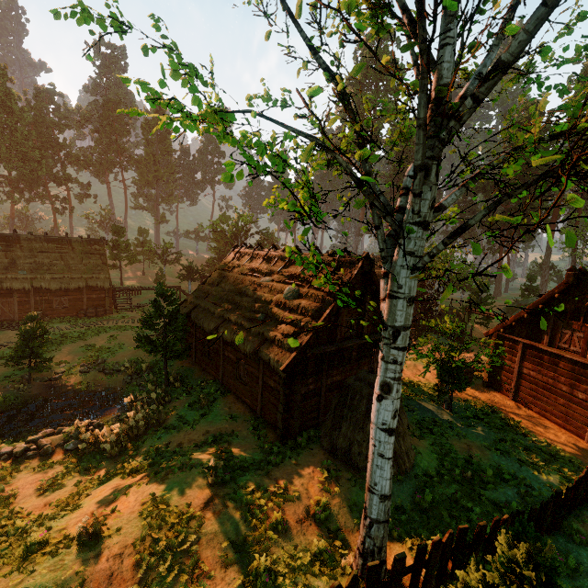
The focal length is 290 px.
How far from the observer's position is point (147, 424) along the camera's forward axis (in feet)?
46.1

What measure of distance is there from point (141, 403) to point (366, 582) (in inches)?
557

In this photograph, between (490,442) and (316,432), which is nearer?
(316,432)

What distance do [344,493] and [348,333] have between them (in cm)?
709

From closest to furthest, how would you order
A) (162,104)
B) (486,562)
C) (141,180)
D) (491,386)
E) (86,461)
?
(162,104), (486,562), (86,461), (491,386), (141,180)

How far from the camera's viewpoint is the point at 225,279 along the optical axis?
65.7 feet

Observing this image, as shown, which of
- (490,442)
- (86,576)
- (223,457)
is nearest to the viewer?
(86,576)

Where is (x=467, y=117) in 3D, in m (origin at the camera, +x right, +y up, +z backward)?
(2.74, 2.79, -4.64)

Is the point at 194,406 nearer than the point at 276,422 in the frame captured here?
No

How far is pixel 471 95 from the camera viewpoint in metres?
4.48

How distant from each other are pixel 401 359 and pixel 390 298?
1274 millimetres

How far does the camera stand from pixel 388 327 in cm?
597

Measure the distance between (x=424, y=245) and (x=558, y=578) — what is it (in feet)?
16.3

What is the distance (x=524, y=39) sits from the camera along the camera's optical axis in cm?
388

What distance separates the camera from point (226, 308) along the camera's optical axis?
1678 centimetres

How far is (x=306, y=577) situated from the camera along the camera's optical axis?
6586mm

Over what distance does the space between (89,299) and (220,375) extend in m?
21.7

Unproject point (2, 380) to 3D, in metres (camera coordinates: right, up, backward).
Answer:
(-17.50, -5.21, -17.64)

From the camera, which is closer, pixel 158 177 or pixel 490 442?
pixel 490 442

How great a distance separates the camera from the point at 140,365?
67.9 feet

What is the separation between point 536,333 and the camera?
656 inches

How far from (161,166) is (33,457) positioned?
67.6 m

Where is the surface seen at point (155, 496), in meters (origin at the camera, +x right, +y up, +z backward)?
(-3.86, -5.65, -8.20)
